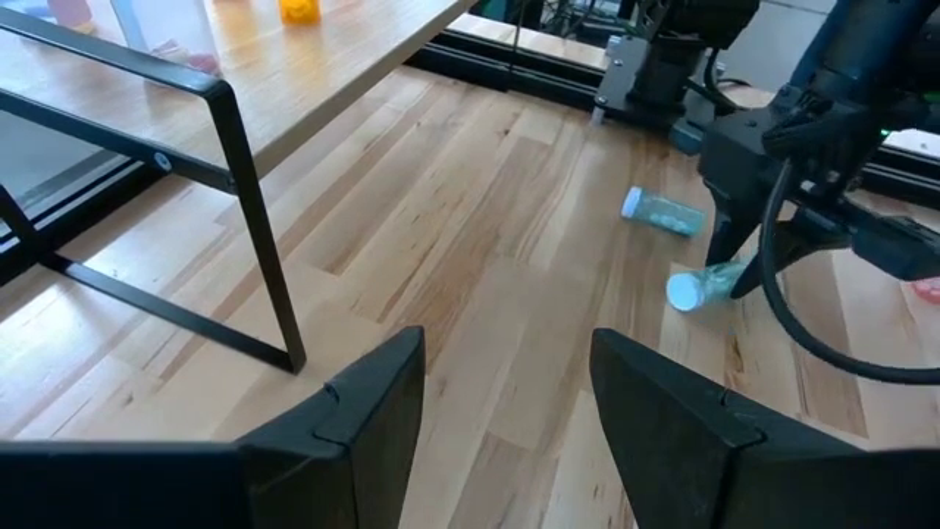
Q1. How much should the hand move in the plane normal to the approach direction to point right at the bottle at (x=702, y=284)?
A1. You'd move 15.4 cm right and 7.2 cm down.

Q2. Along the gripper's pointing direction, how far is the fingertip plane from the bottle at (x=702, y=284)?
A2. I'd say 22.1 cm.

